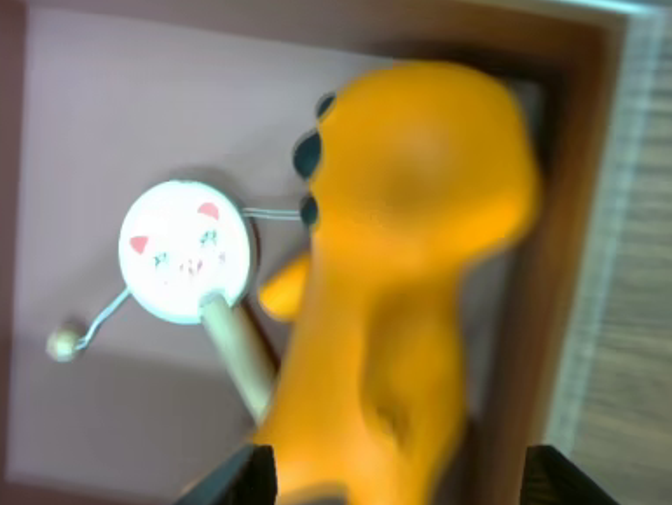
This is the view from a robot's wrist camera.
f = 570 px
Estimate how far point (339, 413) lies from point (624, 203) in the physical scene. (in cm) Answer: That's roughly 12.8cm.
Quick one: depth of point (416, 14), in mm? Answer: That's 145mm.
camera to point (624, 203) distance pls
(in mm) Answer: Depth: 198mm.
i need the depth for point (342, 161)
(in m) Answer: That's 0.153m.
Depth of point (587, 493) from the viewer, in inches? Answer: Somewhere near 2.7in.
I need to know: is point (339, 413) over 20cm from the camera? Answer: No
